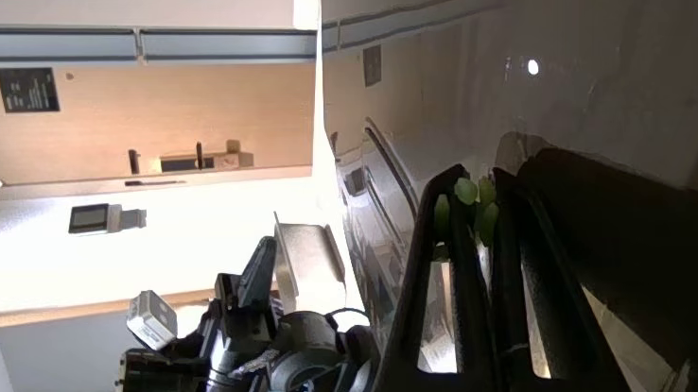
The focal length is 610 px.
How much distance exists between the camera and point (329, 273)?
44.15 inches

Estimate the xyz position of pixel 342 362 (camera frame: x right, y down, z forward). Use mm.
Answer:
(-6, 170, 626)

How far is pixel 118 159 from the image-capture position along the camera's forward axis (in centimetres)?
242.7

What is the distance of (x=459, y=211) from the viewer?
128 millimetres

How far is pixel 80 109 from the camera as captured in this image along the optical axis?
235.5cm

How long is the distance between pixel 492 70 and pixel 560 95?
0.033 m

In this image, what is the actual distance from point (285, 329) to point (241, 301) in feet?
0.164

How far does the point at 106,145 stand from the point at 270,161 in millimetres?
600

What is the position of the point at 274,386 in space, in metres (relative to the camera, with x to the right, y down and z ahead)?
(-0.072, 0.188, 0.607)

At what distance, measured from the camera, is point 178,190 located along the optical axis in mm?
2378

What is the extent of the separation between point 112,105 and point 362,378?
1.996 m

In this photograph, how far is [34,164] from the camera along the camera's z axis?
2405mm

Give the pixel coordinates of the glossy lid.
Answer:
(666, 63)

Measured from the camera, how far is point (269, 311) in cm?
62.2

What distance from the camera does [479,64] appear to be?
16.7 centimetres
